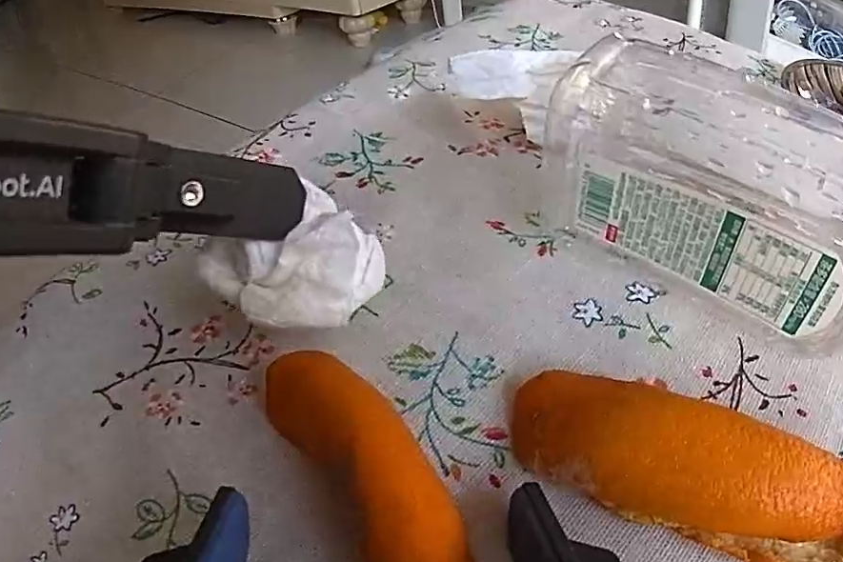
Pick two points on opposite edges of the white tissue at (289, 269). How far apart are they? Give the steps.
True size ≈ 3.6 cm
Opposite edges: (245, 314), (348, 212)
Size in pixels = √((348 − 245)² + (314 − 212)²) = 145 px
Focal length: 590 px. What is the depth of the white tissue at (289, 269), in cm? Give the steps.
Distance from the camera = focal length × true size ÷ size in pixels = 590 × 3.6 ÷ 145 = 14.6 cm
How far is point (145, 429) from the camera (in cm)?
14.7
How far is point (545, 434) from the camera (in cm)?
12.2
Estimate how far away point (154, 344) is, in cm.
16.5
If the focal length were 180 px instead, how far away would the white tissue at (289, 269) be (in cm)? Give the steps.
Distance from the camera = focal length × true size ÷ size in pixels = 180 × 3.6 ÷ 145 = 4.5 cm
